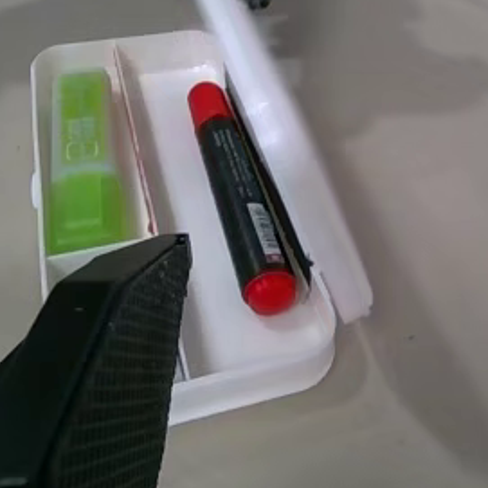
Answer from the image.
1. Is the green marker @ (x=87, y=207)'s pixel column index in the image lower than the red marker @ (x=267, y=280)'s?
yes
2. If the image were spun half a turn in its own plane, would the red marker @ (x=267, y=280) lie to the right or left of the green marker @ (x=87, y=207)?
left
